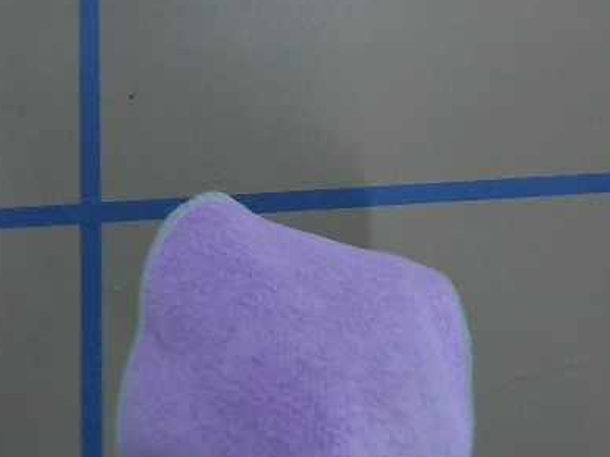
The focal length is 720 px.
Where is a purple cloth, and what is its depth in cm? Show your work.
Position in the image: (247, 385)
Endpoints: (139, 322), (471, 439)
Span in pixels = sqrt((471 - 139)^2 + (439 - 322)^2) = 352 px
Actual span ≈ 10.9 cm
Depth = focal length * actual span / span in pixels = 720 * 10.9 / 352 = 22.3 cm
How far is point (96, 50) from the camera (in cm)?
36.7
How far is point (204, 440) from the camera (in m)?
0.209
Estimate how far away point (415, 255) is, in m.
0.361
